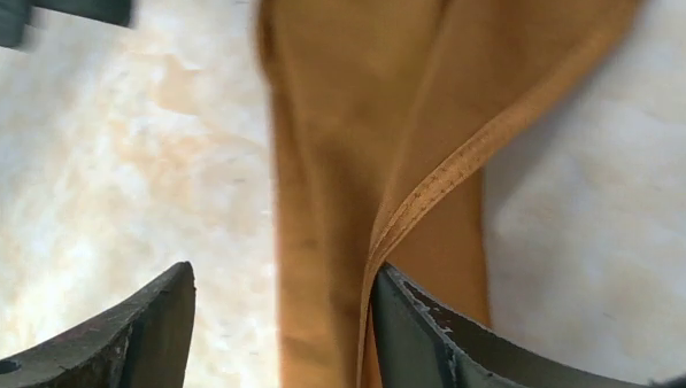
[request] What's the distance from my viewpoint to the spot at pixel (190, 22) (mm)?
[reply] 266 millimetres
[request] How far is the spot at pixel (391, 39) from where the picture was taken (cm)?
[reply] 20.9 centimetres
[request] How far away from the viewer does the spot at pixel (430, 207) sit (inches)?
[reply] 7.0 inches
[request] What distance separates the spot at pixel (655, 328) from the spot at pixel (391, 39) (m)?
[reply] 0.141 metres
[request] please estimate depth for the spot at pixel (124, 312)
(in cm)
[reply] 9.8 centimetres
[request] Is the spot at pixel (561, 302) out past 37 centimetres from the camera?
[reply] No
